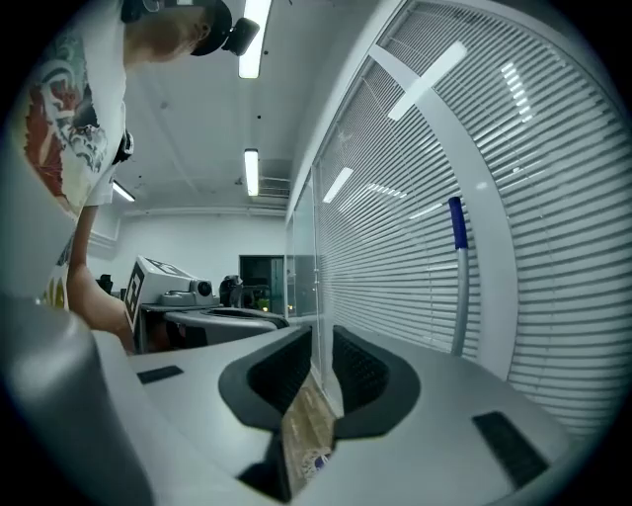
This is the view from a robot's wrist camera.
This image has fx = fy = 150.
> Tell me the distance from the viewpoint to the grip at column 456, row 226.
34 cm
